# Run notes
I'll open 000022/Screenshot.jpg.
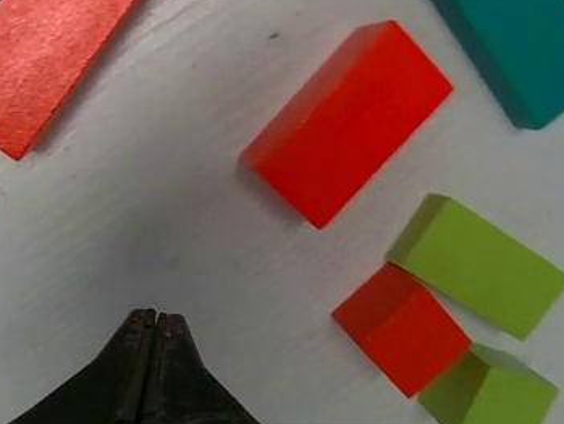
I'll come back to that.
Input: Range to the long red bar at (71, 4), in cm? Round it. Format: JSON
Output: {"value_cm": 14}
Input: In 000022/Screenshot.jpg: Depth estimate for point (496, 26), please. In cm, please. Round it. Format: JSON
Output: {"value_cm": 19}
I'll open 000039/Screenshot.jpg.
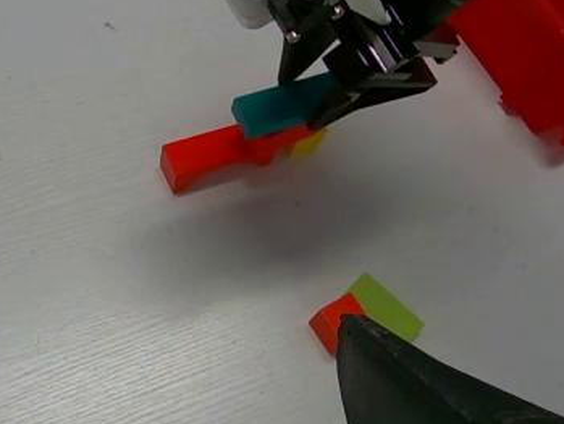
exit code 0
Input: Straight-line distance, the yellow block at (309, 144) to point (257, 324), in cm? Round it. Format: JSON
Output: {"value_cm": 14}
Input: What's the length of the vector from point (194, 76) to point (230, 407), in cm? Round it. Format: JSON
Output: {"value_cm": 24}
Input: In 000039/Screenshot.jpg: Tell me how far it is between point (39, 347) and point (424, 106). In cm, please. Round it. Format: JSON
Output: {"value_cm": 34}
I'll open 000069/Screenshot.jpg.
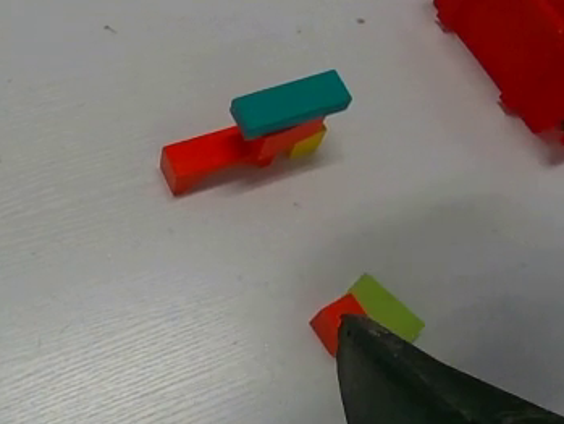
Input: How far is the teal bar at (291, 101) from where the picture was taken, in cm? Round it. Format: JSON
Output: {"value_cm": 41}
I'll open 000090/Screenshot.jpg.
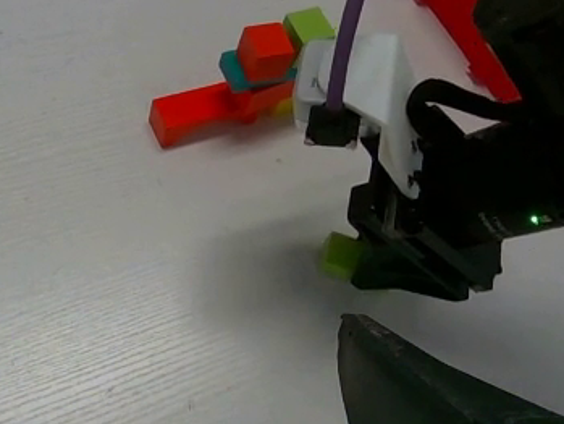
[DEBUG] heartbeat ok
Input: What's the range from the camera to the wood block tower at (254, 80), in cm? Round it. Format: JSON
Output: {"value_cm": 41}
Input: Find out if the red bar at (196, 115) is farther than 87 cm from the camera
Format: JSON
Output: {"value": false}
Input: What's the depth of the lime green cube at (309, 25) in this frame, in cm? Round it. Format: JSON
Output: {"value_cm": 42}
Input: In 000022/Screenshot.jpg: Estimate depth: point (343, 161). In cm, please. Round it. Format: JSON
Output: {"value_cm": 17}
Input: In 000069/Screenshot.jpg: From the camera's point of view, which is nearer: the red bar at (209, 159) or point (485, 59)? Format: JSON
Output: {"value": "red bar at (209, 159)"}
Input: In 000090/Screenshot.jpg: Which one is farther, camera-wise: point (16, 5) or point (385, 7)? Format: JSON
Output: {"value": "point (385, 7)"}
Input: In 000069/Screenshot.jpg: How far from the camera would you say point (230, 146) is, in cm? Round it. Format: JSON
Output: {"value_cm": 43}
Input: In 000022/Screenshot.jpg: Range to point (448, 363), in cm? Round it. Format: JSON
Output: {"value_cm": 19}
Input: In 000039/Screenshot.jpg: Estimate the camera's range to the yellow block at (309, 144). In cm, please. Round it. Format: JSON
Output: {"value_cm": 46}
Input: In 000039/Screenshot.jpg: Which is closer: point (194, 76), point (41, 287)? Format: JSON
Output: {"value": "point (41, 287)"}
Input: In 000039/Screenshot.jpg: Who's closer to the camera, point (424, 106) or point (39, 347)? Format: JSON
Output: {"value": "point (39, 347)"}
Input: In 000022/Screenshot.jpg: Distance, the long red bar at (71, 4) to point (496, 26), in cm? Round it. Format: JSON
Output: {"value_cm": 11}
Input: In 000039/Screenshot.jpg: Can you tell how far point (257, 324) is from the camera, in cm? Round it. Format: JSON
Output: {"value_cm": 40}
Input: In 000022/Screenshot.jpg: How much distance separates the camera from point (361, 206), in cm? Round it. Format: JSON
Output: {"value_cm": 20}
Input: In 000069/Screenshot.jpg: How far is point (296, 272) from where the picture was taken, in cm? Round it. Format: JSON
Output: {"value_cm": 42}
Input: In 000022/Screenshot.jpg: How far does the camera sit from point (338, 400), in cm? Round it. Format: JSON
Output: {"value_cm": 21}
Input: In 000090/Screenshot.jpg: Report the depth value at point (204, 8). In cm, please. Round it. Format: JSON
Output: {"value_cm": 51}
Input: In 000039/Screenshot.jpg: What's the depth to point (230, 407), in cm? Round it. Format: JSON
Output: {"value_cm": 37}
